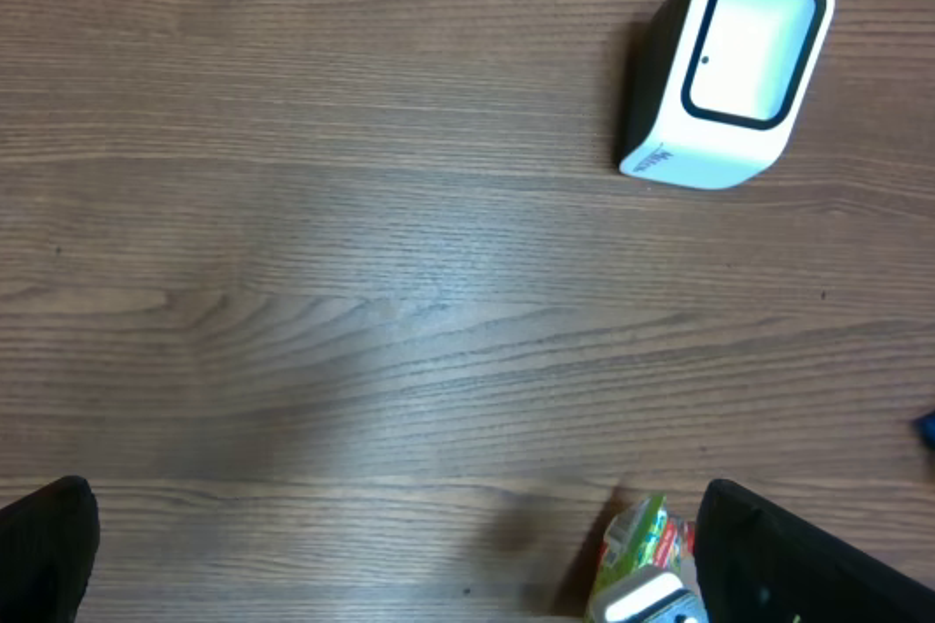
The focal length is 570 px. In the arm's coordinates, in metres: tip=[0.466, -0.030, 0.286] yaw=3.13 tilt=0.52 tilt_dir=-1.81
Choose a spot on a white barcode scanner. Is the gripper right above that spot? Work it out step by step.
White barcode scanner: at (734, 41)
Spot straight below the gripper: (331, 379)
Offset right in the picture ≈ 0.234 m
Offset up in the picture ≈ 0.208 m
Picture right, in the arm's axes = (cos(yaw), sin(yaw)) = (cos(3.13), sin(3.13)) = (-1.000, 0.012)
Picture up, in the arm's axes = (-sin(yaw), cos(yaw)) = (-0.012, -1.000)
Move = offset right × picture right + offset up × picture up = 0.234 × (-1.000, 0.012) + 0.208 × (-0.012, -1.000) = (-0.236, -0.205) m
New position = tip + move = (0.466, -0.030) + (-0.236, -0.205) = (0.230, -0.235) m
Length of the move = √((-0.236)² + (-0.205)²) = 0.313 m
Lined up (within 0.02 m)? 0.313 ≥ 0.02, so no
